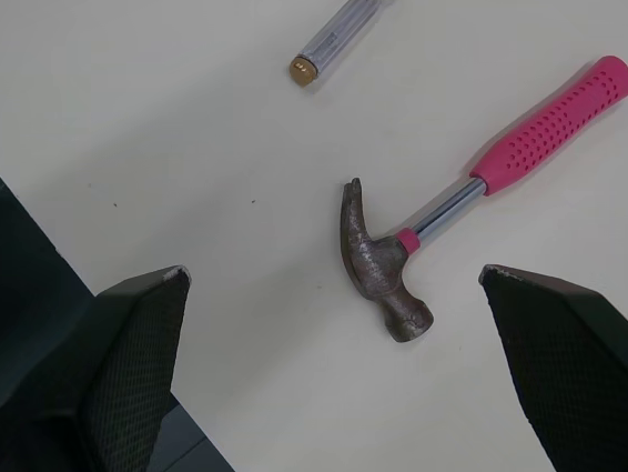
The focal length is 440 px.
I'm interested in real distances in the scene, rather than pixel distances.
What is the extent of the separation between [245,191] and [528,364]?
0.140 metres

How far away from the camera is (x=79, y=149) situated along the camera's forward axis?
0.184 metres

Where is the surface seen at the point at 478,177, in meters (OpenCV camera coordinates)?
(0.078, -0.028, 0.206)

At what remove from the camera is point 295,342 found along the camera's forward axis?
0.194m

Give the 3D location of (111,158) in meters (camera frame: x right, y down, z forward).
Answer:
(-0.088, -0.034, 0.186)

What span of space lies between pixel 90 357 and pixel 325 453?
6.32 inches

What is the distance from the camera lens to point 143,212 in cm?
18.7

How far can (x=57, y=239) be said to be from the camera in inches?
7.06

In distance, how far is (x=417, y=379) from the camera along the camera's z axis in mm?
202

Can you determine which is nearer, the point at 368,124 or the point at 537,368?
the point at 537,368

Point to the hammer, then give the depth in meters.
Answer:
(415, 248), 0.196 meters

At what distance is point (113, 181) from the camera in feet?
0.608

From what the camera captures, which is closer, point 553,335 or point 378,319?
point 553,335

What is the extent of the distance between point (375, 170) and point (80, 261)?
13.7 centimetres

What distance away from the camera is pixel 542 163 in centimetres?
22.1

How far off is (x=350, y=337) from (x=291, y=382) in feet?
0.109

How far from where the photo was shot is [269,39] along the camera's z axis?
0.200 metres
